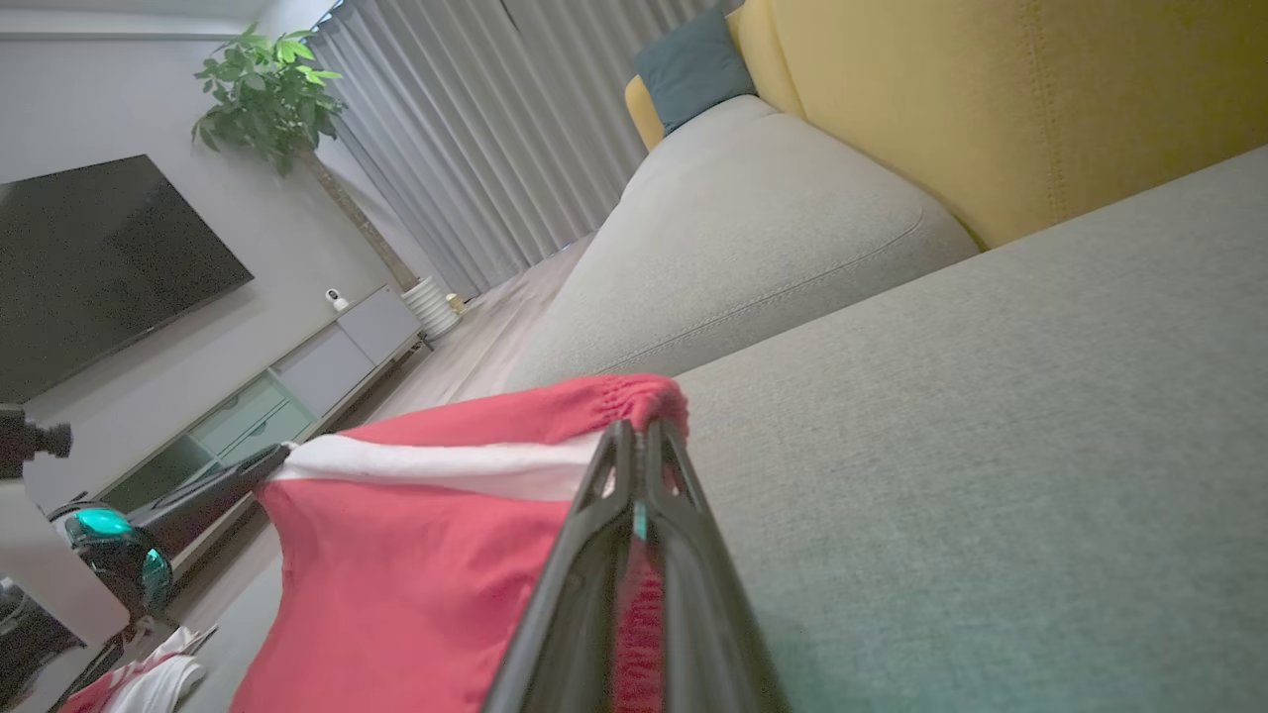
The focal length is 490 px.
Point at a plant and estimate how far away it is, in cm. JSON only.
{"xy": [266, 89], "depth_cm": 264.3}
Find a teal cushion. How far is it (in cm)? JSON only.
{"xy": [693, 68], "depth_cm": 222.0}
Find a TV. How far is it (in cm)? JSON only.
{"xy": [100, 266], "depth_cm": 191.1}
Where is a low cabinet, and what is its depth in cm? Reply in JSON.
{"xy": [297, 386], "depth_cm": 222.5}
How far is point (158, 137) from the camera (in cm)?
232.4
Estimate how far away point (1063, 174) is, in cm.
34.0
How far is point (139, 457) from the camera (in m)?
1.725
